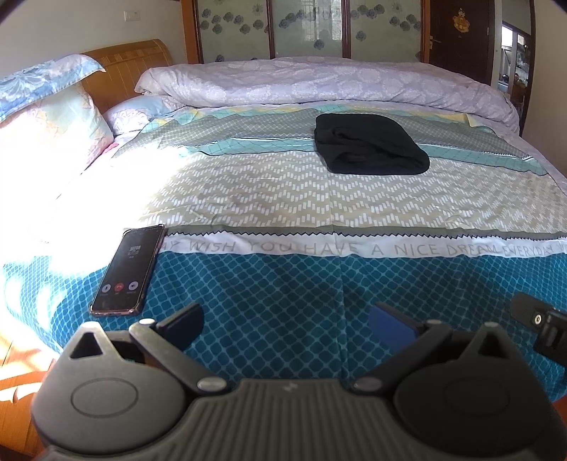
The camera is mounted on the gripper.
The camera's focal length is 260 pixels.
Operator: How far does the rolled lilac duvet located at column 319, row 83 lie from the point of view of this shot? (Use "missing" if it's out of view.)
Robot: 96 cm
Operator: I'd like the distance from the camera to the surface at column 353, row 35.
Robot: 167 cm
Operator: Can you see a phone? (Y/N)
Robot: Y
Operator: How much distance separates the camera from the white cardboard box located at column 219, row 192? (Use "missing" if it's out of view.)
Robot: missing
